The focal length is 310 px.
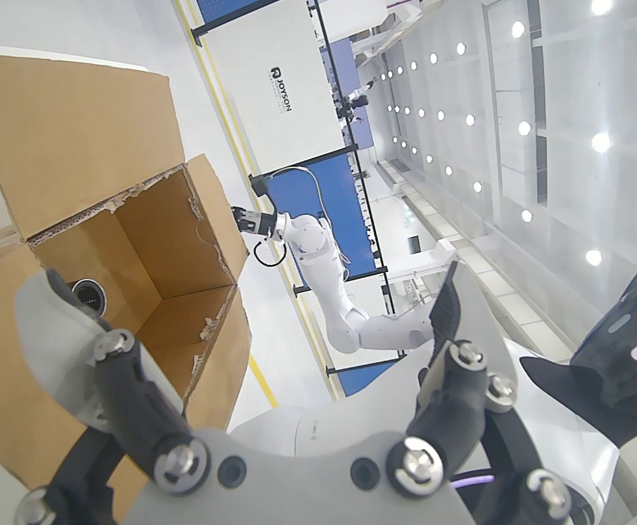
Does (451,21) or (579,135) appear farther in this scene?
(451,21)

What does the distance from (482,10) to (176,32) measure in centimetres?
562.3

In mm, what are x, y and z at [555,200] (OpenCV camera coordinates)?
(3860, -1002, 5094)

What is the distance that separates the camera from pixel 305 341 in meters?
3.718

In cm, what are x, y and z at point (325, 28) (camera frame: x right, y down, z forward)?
(6.5, -196.4, 250.9)

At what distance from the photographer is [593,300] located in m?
4.841

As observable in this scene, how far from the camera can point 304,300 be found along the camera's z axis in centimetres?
393.4

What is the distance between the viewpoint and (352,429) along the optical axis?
1.732 ft

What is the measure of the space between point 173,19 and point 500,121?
5.672m

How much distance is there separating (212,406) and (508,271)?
23.663 feet

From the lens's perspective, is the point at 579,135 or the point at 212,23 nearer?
the point at 212,23

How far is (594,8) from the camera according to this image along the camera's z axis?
357.9 cm

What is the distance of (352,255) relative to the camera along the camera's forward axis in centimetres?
363.6

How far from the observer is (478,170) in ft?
21.658

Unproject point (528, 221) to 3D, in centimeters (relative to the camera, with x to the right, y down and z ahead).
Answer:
(388.1, -75.6, 583.0)

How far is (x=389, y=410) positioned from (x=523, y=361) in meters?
0.221

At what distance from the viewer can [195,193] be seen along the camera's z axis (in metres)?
0.480

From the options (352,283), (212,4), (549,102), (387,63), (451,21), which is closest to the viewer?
(212,4)

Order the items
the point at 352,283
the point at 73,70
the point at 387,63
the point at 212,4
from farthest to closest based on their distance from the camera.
1. the point at 387,63
2. the point at 352,283
3. the point at 212,4
4. the point at 73,70

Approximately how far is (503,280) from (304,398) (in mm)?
5149

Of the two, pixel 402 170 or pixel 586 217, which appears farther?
pixel 402 170

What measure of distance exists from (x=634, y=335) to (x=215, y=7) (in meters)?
3.309

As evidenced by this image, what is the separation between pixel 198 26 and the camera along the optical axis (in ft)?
8.257
